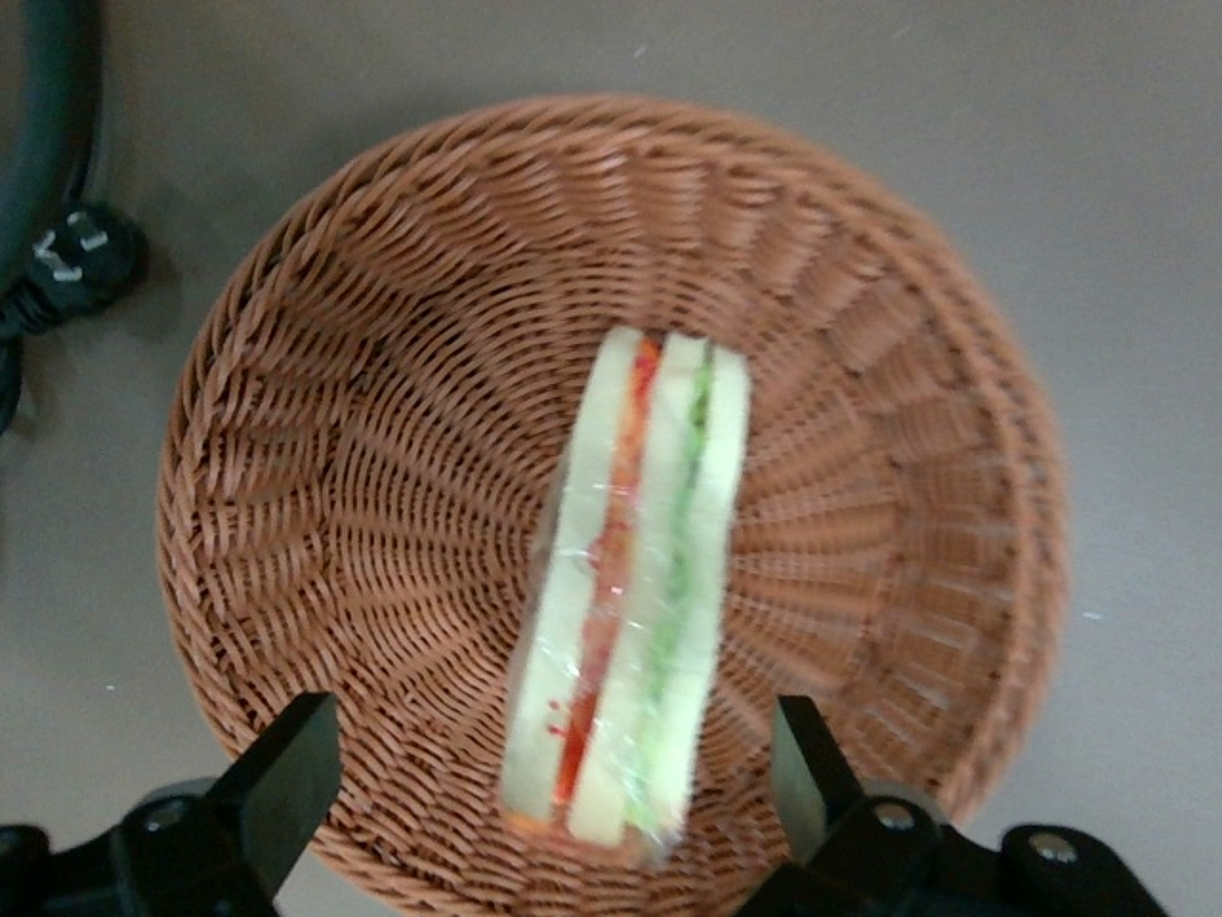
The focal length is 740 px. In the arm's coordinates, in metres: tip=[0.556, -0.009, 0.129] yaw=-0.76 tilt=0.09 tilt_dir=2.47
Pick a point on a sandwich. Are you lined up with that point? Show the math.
Sandwich: pixel (632, 614)
Spot straight below the gripper: (580, 647)
Offset right in the image ≈ 0.014 m
Offset up in the image ≈ 0.007 m
Image right, in the arm's axes = (cos(yaw), sin(yaw)) = (cos(-0.76), sin(-0.76)) = (0.725, -0.689)
Image up, in the arm's axes = (-sin(yaw), cos(yaw)) = (0.689, 0.725)
Move = offset right × image right + offset up × image up = 0.014 × (0.725, -0.689) + 0.007 × (0.689, 0.725) = (0.015, -0.005) m
Goal = tip + move = (0.556, -0.009) + (0.015, -0.005) = (0.571, -0.014) m
Length of the move = √(0.015² + (-0.005)²) = 0.016 m
Lined up (within 0.02 m)? 0.016 < 0.02, so yes
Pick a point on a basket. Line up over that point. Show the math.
Basket: pixel (342, 383)
Spot straight below the gripper: (580, 647)
Offset right in the image ≈ -0.097 m
Offset up in the image ≈ 0.065 m
Image right, in the arm's axes = (cos(yaw), sin(yaw)) = (cos(-0.76), sin(-0.76)) = (0.725, -0.689)
Image up, in the arm's axes = (-sin(yaw), cos(yaw)) = (0.689, 0.725)
Move = offset right × image right + offset up × image up = -0.097 × (0.725, -0.689) + 0.065 × (0.689, 0.725) = (-0.026, 0.114) m
Goal = tip + move = (0.556, -0.009) + (-0.026, 0.114) = (0.530, 0.105) m
Length of the move = √((-0.026)² + 0.114²) = 0.117 m
Lined up before moving (within 0.02 m)? 0.117 ≥ 0.02, so no
